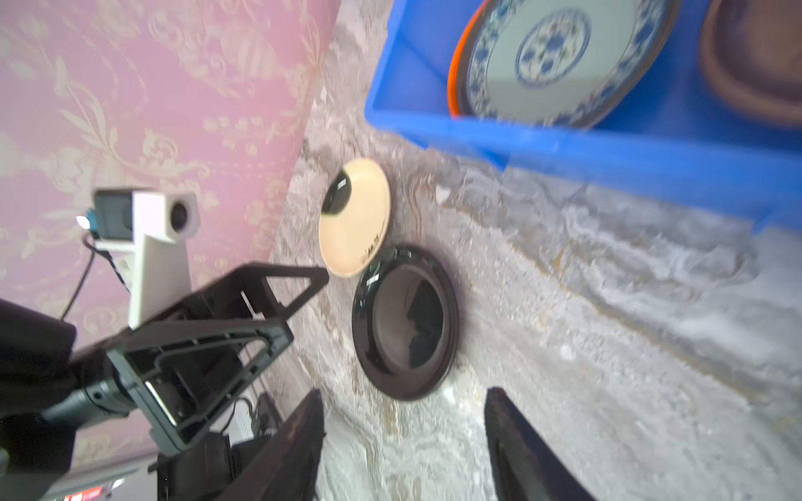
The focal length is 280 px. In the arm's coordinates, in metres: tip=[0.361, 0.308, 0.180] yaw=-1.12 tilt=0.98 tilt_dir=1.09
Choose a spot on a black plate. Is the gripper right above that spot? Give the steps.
Black plate: pixel (405, 315)
Where the gripper would land: (547, 363)
Gap right in the picture ≈ -0.137 m
Gap up in the picture ≈ 0.036 m
Picture right, in the arm's axes = (cos(yaw), sin(yaw)) = (cos(-1.12), sin(-1.12)) = (0.436, -0.900)
Picture up, in the arm's axes = (-sin(yaw), cos(yaw)) = (0.900, 0.436)
Move = gap right × picture right + gap up × picture up = -0.137 × (0.436, -0.900) + 0.036 × (0.900, 0.436) = (-0.027, 0.139) m
New position = tip + move = (0.361, 0.308) + (-0.027, 0.139) = (0.334, 0.447) m
Distance to move = √((-0.027)² + 0.139²) = 0.142 m
Lined up (within 0.02 m)? 0.142 ≥ 0.02, so no
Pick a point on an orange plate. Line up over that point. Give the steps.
Orange plate: pixel (463, 39)
Where the gripper would land: (547, 363)
Gap right in the picture ≈ -0.026 m
Gap up in the picture ≈ 0.267 m
Picture right, in the arm's axes = (cos(yaw), sin(yaw)) = (cos(-1.12), sin(-1.12)) = (0.436, -0.900)
Picture up, in the arm's axes = (-sin(yaw), cos(yaw)) = (0.900, 0.436)
Move = gap right × picture right + gap up × picture up = -0.026 × (0.436, -0.900) + 0.267 × (0.900, 0.436) = (0.229, 0.140) m
New position = tip + move = (0.361, 0.308) + (0.229, 0.140) = (0.590, 0.448) m
Distance to move = √(0.229² + 0.140²) = 0.268 m
Lined up before moving (within 0.02 m)? 0.268 ≥ 0.02, so no
